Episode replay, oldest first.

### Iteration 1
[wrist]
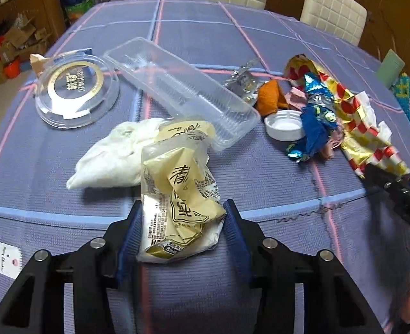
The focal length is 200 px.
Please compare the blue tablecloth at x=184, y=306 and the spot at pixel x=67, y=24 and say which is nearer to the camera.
Of the blue tablecloth at x=184, y=306 and the spot at pixel x=67, y=24, nearest the camera position is the blue tablecloth at x=184, y=306.
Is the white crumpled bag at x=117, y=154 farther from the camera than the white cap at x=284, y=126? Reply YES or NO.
NO
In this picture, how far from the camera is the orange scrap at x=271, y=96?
The estimated depth of the orange scrap at x=271, y=96 from the camera is 16.1 cm.

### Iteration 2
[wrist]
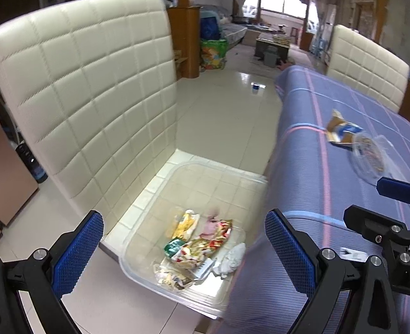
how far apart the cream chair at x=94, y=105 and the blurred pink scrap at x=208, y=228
The blurred pink scrap at x=208, y=228 lies at a distance from the cream chair at x=94, y=105 of about 37.1 cm.
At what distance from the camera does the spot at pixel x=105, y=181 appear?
The spot at pixel x=105, y=181 lies at roughly 37.7 cm from the camera.

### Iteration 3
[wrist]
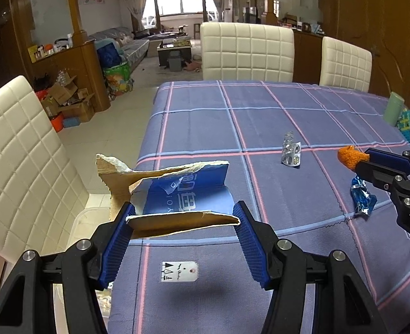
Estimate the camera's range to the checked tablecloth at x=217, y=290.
From the lens, the checked tablecloth at x=217, y=290 is about 19.7 cm away.
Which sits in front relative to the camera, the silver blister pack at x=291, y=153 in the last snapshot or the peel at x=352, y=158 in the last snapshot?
Of the silver blister pack at x=291, y=153 in the last snapshot and the peel at x=352, y=158 in the last snapshot, the shallower in depth is the peel.
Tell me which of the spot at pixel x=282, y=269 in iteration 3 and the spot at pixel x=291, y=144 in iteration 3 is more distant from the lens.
Of the spot at pixel x=282, y=269 in iteration 3 and the spot at pixel x=291, y=144 in iteration 3, the camera is farther from the spot at pixel x=291, y=144 in iteration 3.
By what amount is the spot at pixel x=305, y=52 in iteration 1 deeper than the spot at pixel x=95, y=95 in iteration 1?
From the viewpoint, the spot at pixel x=305, y=52 in iteration 1 is farther than the spot at pixel x=95, y=95 in iteration 1 by approximately 15.1 cm.
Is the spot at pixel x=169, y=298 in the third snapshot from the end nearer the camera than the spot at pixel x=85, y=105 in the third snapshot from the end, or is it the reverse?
Looking at the spot at pixel x=169, y=298 in the third snapshot from the end and the spot at pixel x=85, y=105 in the third snapshot from the end, what sits nearer the lens is the spot at pixel x=169, y=298 in the third snapshot from the end.
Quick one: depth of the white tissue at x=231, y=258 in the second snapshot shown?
The white tissue at x=231, y=258 in the second snapshot shown appears at a camera distance of 39.8 cm.
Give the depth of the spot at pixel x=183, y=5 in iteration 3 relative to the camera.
The spot at pixel x=183, y=5 in iteration 3 has a depth from the camera of 432.7 cm.
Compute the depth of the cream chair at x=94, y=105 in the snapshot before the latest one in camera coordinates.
The cream chair at x=94, y=105 in the snapshot before the latest one appears at a camera distance of 29.4 cm.
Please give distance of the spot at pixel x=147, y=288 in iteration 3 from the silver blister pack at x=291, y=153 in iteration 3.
A string stretched from the spot at pixel x=147, y=288 in iteration 3 to the silver blister pack at x=291, y=153 in iteration 3 would measure 32.8 cm.
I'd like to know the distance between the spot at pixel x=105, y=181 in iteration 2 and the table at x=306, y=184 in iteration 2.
The distance separating the spot at pixel x=105, y=181 in iteration 2 and the table at x=306, y=184 in iteration 2 is roughly 36.6 cm.
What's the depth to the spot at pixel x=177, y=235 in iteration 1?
The spot at pixel x=177, y=235 in iteration 1 appears at a camera distance of 10.3 cm.
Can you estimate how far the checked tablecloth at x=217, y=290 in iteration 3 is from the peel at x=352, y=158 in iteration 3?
The 3D distance between the peel at x=352, y=158 in iteration 3 and the checked tablecloth at x=217, y=290 in iteration 3 comes to 19.7 cm.
